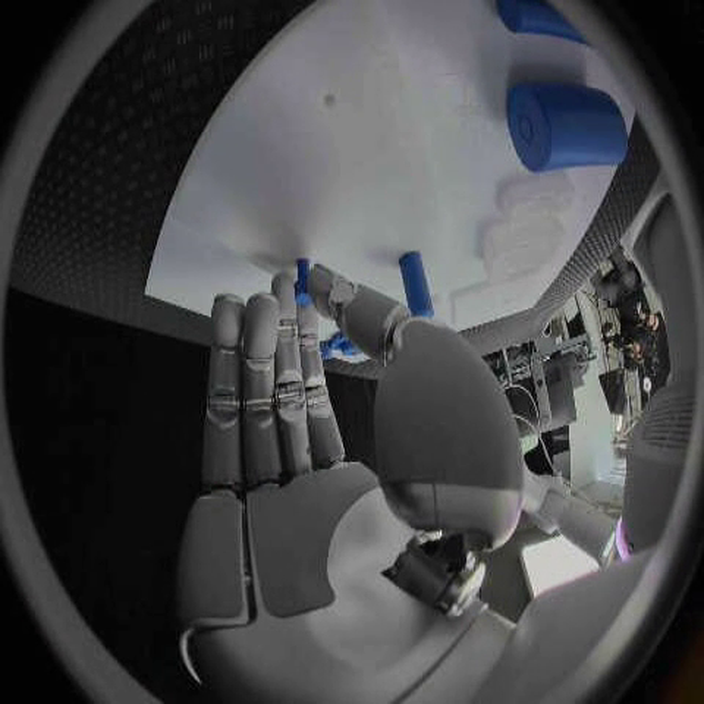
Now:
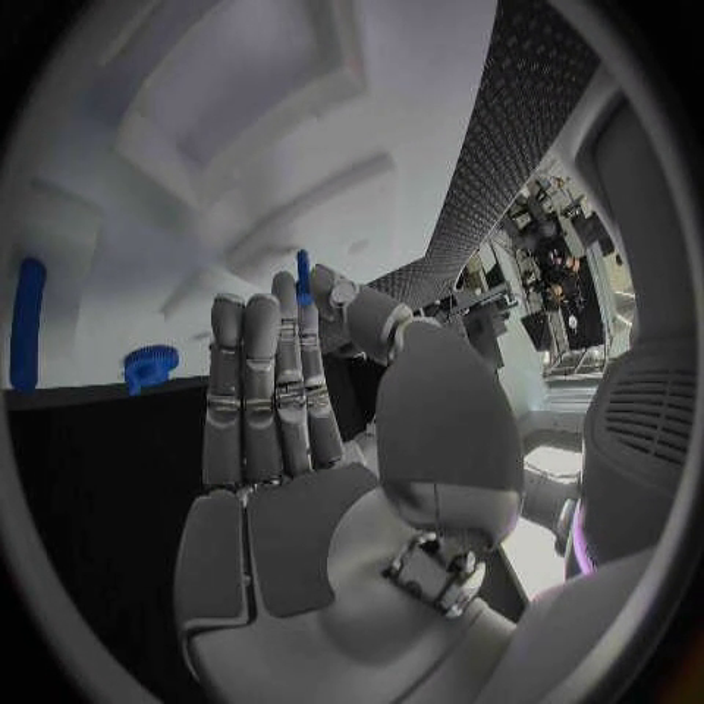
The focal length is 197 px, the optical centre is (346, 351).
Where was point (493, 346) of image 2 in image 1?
[568, 398]
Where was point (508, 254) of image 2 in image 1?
[590, 302]
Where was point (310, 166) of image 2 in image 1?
[511, 269]
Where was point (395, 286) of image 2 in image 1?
[504, 327]
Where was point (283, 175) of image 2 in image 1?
[501, 270]
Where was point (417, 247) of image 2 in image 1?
[530, 304]
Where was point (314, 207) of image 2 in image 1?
[504, 284]
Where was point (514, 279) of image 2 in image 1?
[594, 330]
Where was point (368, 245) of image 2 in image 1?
[509, 302]
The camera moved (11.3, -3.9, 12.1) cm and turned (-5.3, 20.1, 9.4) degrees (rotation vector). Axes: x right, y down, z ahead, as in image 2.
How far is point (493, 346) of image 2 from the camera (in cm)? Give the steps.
Match in image 1: (568, 398)
Lens distortion: too large to triangulate
Depth by eye ~ 112.0 cm
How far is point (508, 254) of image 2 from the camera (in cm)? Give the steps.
Match in image 1: (590, 302)
Lens distortion: too large to triangulate
Depth by eye ~ 232.3 cm
